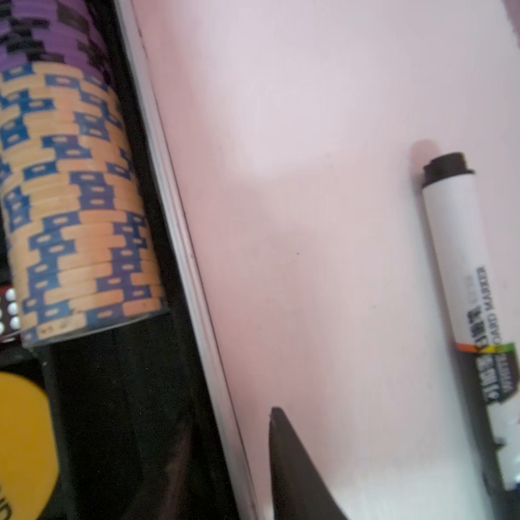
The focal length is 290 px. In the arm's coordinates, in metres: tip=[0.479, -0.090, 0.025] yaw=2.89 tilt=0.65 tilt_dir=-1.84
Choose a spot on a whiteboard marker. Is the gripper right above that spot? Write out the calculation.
Whiteboard marker: pixel (471, 315)
Spot straight below the gripper: (232, 426)
Gap right in the picture: about 0.086 m
Gap up in the picture: about 0.035 m
Picture right, in the arm's axes = (cos(yaw), sin(yaw)) = (cos(2.89), sin(2.89)) = (-0.969, 0.249)
Picture up, in the arm's axes = (-sin(yaw), cos(yaw)) = (-0.249, -0.969)
Move = gap right * picture right + gap up * picture up = 0.086 * (-0.969, 0.249) + 0.035 * (-0.249, -0.969) = (-0.092, -0.013) m
Goal = tip + move = (0.479, -0.090) + (-0.092, -0.013) = (0.387, -0.103) m
Length of the move = sqrt((-0.092)^2 + (-0.013)^2) = 0.093 m
Lined up (within 0.02 m)? 0.093 >= 0.02, so no
